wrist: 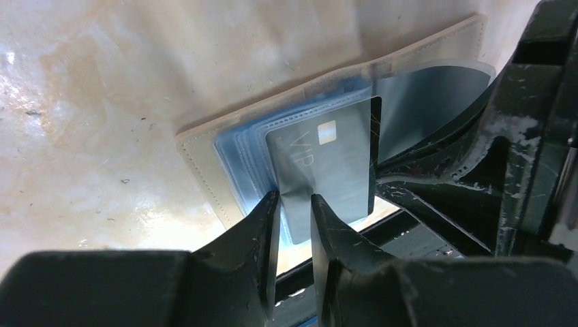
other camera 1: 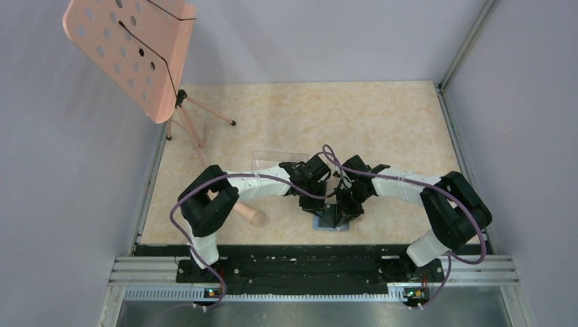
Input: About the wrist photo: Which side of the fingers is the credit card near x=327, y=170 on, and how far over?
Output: Should be 1.6 centimetres right.
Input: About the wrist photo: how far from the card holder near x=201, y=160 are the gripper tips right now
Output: Something like 4.9 centimetres.
